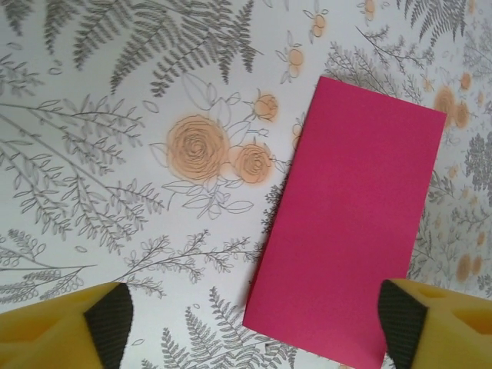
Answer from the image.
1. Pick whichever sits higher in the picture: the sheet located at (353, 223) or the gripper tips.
the sheet located at (353, 223)
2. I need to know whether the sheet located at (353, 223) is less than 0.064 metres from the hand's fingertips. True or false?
false
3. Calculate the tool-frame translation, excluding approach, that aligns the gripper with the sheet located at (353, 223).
right by 0.071 metres, then down by 0.043 metres
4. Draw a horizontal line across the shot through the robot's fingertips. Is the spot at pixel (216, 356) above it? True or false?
false
